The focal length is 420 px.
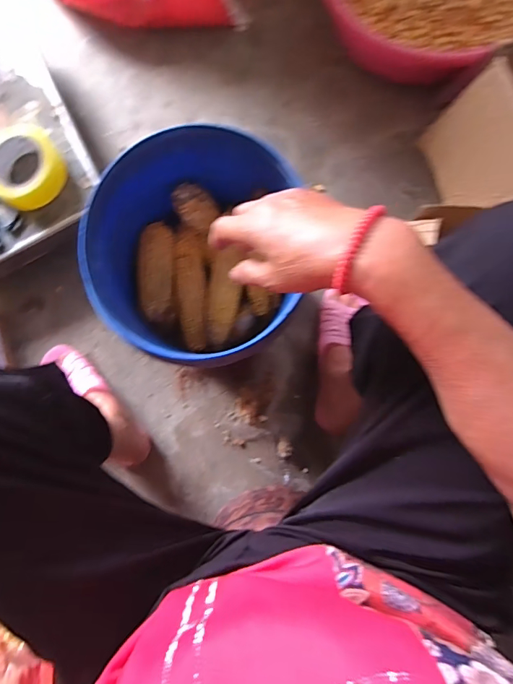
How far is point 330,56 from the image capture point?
72.5cm

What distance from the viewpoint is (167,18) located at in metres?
0.67

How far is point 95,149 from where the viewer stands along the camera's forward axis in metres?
0.72

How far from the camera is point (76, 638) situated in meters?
0.35

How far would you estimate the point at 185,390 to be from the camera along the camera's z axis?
2.264 feet

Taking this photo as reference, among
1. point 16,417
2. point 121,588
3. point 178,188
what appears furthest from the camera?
point 178,188

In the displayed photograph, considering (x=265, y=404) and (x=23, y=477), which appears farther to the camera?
(x=265, y=404)

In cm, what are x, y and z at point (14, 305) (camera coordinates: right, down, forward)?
(-42.7, -6.6, 67.8)

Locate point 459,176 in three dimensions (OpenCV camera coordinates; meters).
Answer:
(0.270, -0.231, 0.615)

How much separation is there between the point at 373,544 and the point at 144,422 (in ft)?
1.36

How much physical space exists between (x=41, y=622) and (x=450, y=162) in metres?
0.71

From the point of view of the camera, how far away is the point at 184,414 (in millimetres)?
691

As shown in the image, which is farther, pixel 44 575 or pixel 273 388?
pixel 273 388

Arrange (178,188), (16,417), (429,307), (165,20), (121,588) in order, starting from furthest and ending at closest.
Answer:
1. (165,20)
2. (178,188)
3. (121,588)
4. (16,417)
5. (429,307)

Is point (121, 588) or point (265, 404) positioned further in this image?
point (265, 404)

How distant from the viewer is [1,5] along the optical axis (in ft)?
2.21

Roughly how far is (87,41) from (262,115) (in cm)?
36.0

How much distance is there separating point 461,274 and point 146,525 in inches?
13.72

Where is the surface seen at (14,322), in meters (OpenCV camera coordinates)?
(-0.434, -0.036, 0.692)

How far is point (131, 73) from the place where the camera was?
2.342 ft

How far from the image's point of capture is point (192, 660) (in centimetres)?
22.7

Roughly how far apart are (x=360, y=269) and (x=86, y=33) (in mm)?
805

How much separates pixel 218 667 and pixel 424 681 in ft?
0.31
